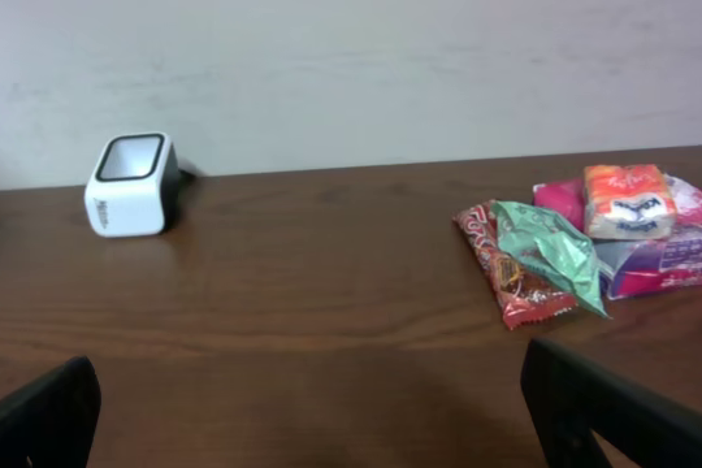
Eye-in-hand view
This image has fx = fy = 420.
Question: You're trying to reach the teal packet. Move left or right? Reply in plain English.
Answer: Pretty sure it's right.

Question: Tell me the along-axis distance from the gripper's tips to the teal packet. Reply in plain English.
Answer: 235mm forward.

